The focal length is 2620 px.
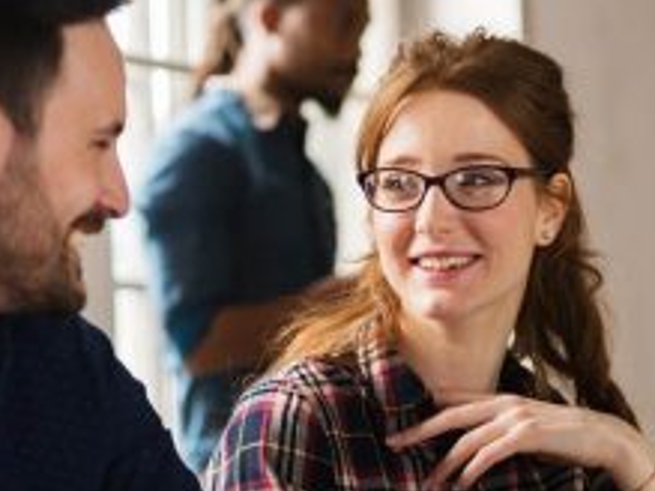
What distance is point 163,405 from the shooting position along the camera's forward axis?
4279 mm

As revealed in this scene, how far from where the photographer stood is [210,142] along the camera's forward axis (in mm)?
3835

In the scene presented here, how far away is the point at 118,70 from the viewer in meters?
1.86

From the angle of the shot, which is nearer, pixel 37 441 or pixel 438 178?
pixel 37 441

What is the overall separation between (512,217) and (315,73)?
54.6 inches

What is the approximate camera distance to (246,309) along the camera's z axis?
3786 millimetres

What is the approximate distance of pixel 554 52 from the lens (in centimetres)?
515

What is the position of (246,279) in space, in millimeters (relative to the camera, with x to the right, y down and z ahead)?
(-120, 51, 3893)

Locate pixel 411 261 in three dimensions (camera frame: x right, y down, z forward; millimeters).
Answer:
(79, 16, 2490)

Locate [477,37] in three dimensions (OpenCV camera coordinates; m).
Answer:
(0.15, -0.21, 2.61)

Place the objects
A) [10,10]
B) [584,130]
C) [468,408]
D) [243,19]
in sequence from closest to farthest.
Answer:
[10,10] → [468,408] → [243,19] → [584,130]

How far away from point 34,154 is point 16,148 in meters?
0.02

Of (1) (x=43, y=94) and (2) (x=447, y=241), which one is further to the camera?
(2) (x=447, y=241)

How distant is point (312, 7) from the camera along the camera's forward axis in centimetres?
388

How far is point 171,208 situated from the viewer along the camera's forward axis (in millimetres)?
3807

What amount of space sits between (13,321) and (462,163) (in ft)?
2.54

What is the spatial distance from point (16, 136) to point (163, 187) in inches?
80.1

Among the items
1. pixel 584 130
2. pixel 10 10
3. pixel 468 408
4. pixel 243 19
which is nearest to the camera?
pixel 10 10

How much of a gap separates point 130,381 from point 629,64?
3.59 m

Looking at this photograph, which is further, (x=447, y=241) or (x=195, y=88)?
(x=195, y=88)

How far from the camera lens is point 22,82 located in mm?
1775

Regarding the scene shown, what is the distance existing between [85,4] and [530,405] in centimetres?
71

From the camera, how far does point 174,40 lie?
445 centimetres
